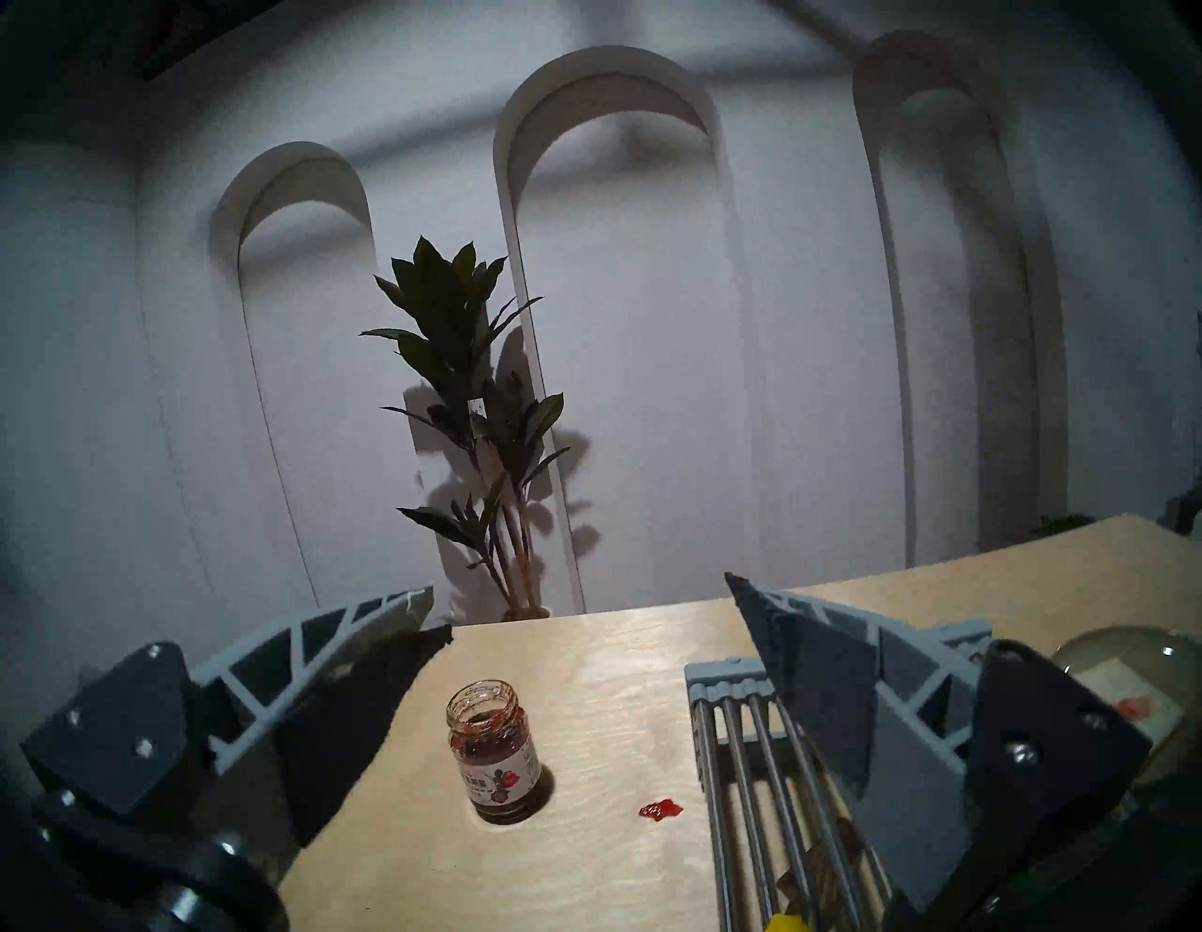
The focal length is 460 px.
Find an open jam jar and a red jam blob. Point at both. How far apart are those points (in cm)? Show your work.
Open jam jar: at (493, 754), depth ~ 28.3 cm
Red jam blob: at (658, 810), depth ~ 28.9 cm
Offset across the image ~ 12.1 cm
Depth offset = 28.9 - 28.3 = 0.6 cm
Straight-line distance = sqrt(offset across the image**2 + depth offset**2) = sqrt(12.1**2 + 0.6**2) = 12.1 cm
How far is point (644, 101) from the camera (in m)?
1.584
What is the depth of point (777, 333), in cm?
153.7
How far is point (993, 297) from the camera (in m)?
1.598
